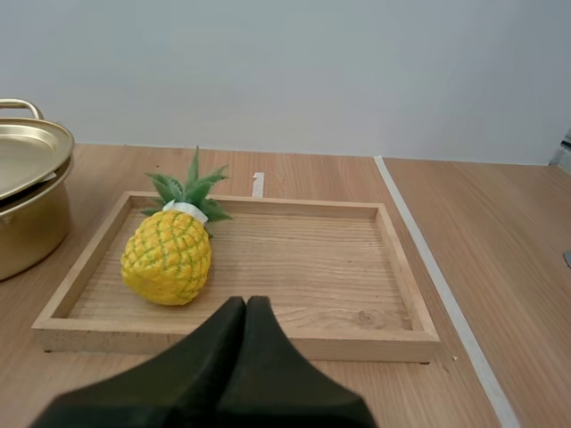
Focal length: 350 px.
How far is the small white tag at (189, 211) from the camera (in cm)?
27.5
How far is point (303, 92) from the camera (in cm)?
43.3
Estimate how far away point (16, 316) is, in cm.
24.8
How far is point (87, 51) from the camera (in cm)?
40.0
